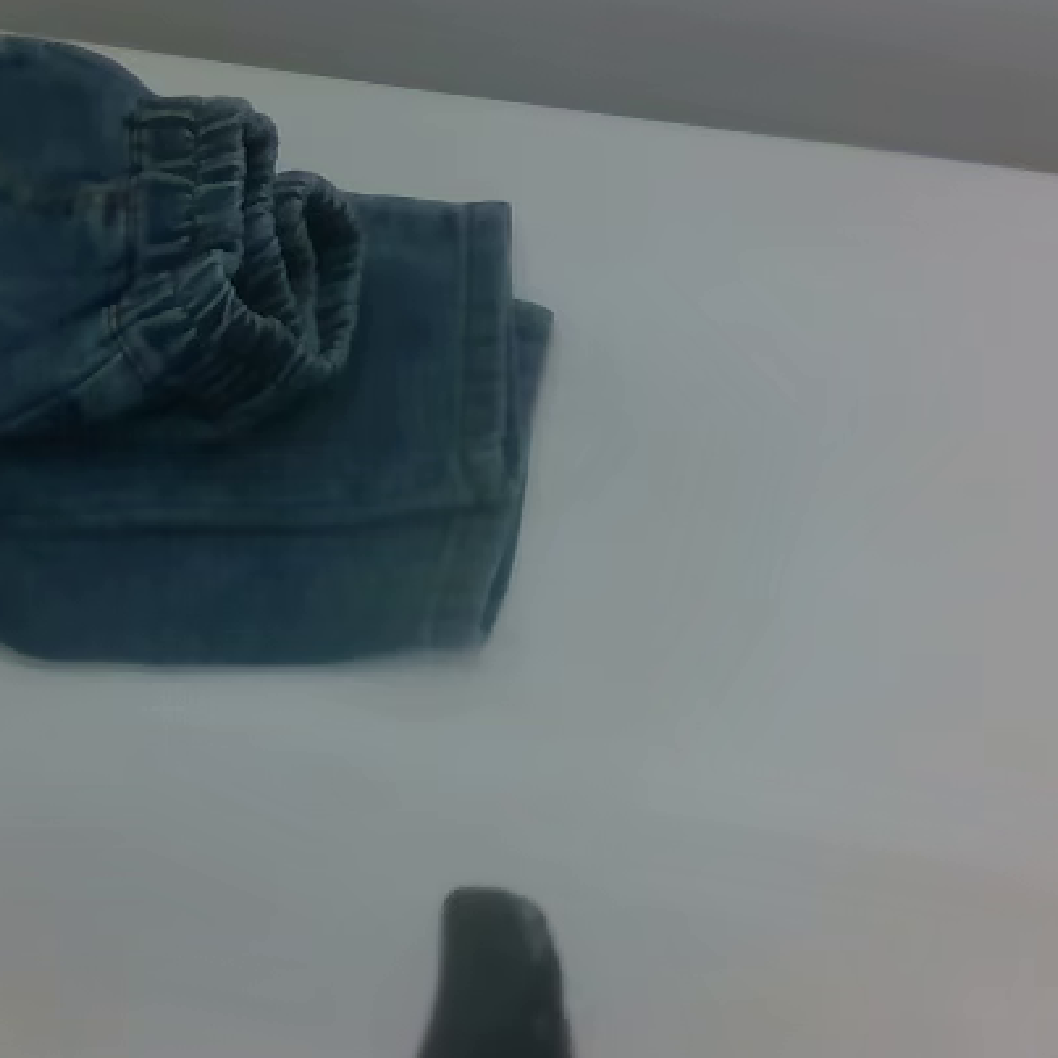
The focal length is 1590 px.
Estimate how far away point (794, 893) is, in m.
0.506
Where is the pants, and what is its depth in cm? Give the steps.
Position in the image: (132, 505)
Edge pixels: (49, 658), (264, 113)
Span in pixels = sqrt((264 - 49)^2 + (658 - 113)^2) = 586 px
Physical span: about 22.0 cm
Distance = focal length * physical span / span in pixels = 1590 * 22.0 / 586 = 59.7 cm
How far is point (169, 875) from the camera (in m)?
0.508
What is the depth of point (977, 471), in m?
0.617
